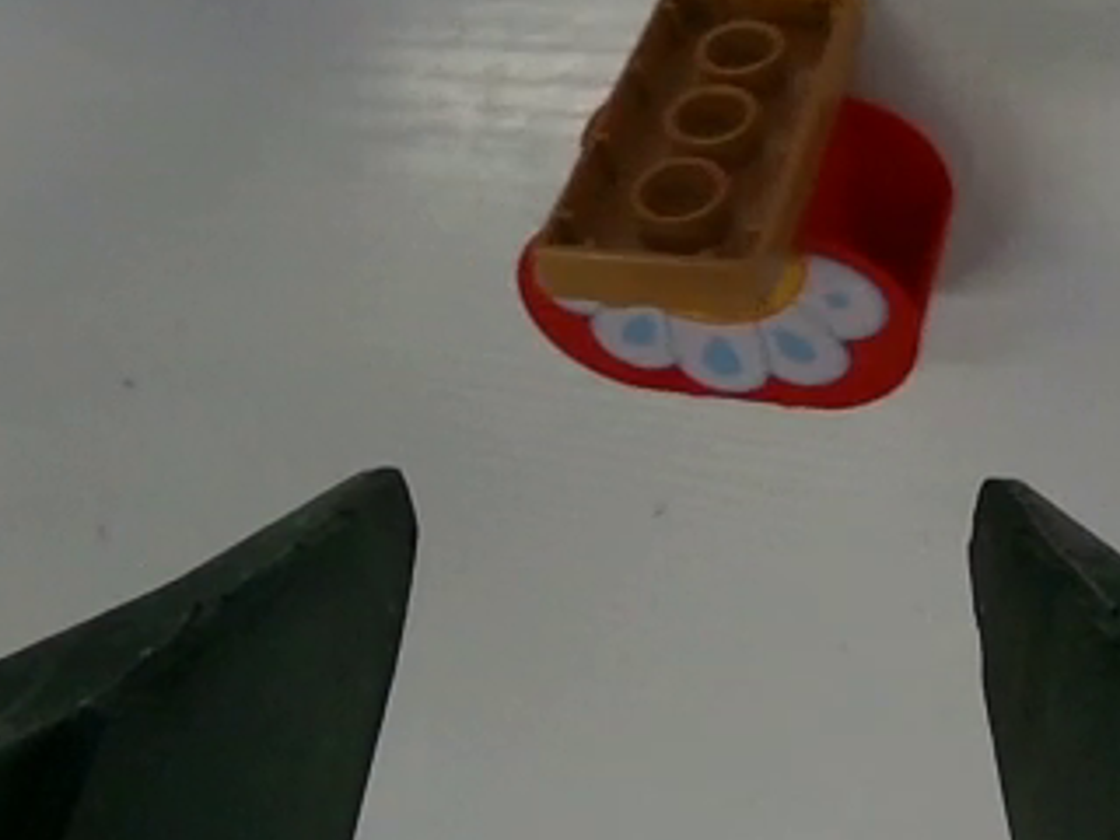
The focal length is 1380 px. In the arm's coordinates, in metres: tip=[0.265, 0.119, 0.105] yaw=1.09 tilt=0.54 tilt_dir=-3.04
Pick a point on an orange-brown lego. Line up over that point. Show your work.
Orange-brown lego: at (680, 204)
Going straight down, the gripper lands at: (823, 307)
Gap right in the picture: about -0.021 m
Gap up in the picture: about 0.014 m
Picture right, in the arm's axes = (cos(yaw), sin(yaw)) = (cos(1.09), sin(1.09)) = (0.462, 0.887)
Picture up, in the arm's axes = (-sin(yaw), cos(yaw)) = (-0.887, 0.462)
Move = gap right * picture right + gap up * picture up = -0.021 * (0.462, 0.887) + 0.014 * (-0.887, 0.462) = (-0.022, -0.012) m
New position = tip + move = (0.265, 0.119) + (-0.022, -0.012) = (0.243, 0.107) m
Distance to move = sqrt((-0.022)^2 + (-0.012)^2) = 0.025 m
Lined up already (within 0.02 m)? 0.025 >= 0.02, so no
